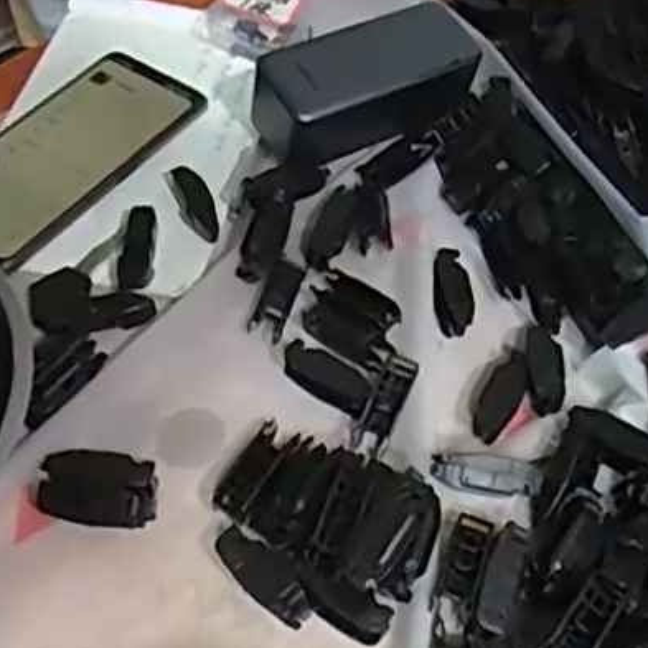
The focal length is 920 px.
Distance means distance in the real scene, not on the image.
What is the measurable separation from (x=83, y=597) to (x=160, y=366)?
0.374 feet

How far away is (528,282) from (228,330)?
0.159m

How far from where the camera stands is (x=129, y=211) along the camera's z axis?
0.507 meters

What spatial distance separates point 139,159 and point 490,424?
0.246m

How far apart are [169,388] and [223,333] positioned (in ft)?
0.130

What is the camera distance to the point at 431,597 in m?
0.383

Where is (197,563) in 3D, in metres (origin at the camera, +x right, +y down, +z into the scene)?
(-0.055, 0.104, 0.402)

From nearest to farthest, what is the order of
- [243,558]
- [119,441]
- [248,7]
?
[243,558], [119,441], [248,7]

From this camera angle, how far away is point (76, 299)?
1.558 ft

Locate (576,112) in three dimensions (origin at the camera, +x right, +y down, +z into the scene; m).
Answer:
(0.147, -0.123, 0.529)

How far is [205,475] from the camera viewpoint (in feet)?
1.393

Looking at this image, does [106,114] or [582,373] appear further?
[106,114]

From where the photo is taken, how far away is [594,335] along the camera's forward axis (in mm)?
449

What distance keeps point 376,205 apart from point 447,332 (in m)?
0.088

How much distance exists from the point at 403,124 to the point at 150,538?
282mm

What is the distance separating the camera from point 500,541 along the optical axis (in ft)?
1.284

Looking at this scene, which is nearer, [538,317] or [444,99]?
[538,317]

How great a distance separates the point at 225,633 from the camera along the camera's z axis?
387 mm

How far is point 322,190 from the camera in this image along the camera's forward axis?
0.514m

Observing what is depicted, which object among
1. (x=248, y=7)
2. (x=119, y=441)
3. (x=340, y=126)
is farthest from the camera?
(x=248, y=7)

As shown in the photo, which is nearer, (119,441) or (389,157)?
(119,441)

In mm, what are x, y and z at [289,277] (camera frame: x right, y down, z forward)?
(-18, -24, 480)

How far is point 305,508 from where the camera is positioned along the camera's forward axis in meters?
0.387
